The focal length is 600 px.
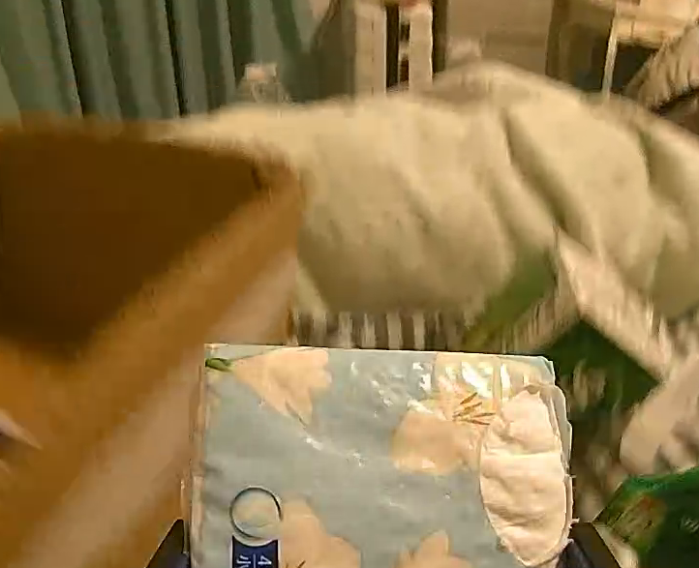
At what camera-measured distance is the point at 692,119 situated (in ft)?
5.100

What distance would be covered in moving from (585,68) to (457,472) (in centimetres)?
229.2

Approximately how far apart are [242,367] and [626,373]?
20.8 cm

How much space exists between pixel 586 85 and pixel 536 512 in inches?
89.75

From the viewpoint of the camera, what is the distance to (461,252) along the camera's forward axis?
0.422 m

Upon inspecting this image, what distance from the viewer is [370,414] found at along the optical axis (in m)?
0.110

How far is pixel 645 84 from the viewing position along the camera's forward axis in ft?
5.598

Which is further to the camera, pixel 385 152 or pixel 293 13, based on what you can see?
pixel 293 13

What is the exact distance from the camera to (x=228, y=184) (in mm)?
277

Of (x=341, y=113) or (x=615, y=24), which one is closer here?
(x=341, y=113)

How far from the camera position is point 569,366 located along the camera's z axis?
265 mm

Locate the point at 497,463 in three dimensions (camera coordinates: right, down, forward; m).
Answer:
(0.028, 0.033, 0.106)

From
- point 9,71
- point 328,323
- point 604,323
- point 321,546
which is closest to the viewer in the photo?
point 321,546

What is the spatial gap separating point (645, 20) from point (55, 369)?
2.192 metres

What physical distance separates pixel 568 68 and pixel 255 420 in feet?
7.463

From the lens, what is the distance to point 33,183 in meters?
0.306

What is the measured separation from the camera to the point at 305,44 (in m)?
2.095

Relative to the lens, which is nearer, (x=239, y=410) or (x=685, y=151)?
(x=239, y=410)

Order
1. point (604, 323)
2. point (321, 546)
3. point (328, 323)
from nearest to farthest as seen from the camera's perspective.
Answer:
point (321, 546) → point (604, 323) → point (328, 323)

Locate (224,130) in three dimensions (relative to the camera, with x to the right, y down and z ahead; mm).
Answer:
(-94, -118, 435)

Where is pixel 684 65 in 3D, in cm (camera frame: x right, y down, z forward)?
(100.2, -71.5, 154.6)

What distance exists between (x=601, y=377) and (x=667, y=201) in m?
0.232

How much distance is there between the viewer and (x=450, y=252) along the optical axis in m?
0.422
